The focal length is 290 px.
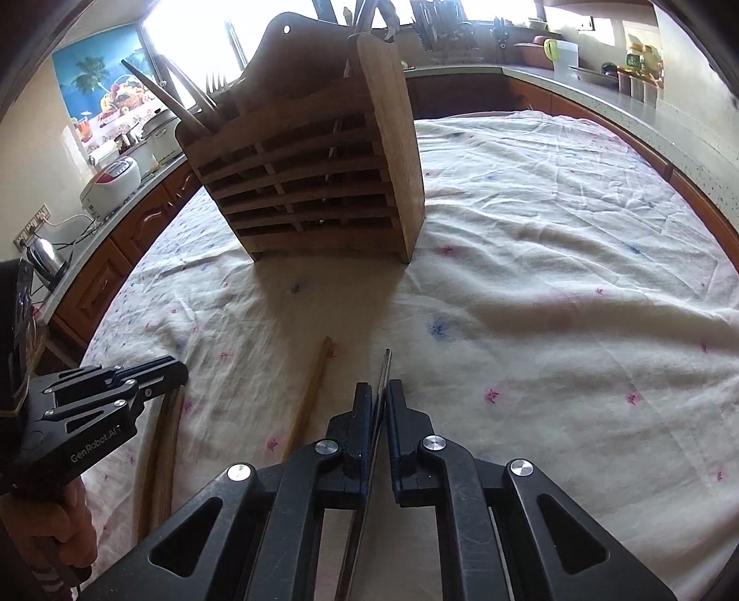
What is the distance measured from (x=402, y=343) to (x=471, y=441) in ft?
0.194

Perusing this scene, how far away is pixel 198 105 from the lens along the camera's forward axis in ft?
0.437

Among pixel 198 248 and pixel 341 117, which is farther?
pixel 198 248

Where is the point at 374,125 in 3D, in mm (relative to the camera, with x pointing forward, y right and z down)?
(112, -1, -89)

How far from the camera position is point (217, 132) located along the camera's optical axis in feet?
0.422

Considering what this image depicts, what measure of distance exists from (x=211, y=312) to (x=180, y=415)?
0.279 ft

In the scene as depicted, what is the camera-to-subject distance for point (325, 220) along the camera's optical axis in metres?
0.180

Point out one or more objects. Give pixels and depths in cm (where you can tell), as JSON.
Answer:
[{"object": "thin metal chopstick", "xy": [385, 364], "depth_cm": 13.7}, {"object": "kettle", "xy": [44, 254]}, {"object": "slatted wooden utensil holder", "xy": [323, 184], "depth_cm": 15.0}]

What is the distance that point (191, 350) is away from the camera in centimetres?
17.8

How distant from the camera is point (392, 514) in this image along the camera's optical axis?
0.094 metres

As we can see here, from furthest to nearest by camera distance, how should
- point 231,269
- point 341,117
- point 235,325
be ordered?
point 231,269
point 235,325
point 341,117

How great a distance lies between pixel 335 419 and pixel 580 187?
27.0 cm

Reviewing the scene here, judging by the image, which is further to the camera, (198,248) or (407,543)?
(198,248)

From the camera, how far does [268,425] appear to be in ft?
0.427

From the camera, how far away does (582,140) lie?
25.3 cm

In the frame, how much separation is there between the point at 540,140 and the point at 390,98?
0.883 feet

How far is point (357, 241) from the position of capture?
17.9cm

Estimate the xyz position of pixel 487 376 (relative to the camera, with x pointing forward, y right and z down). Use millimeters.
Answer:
(121, 51, 27)
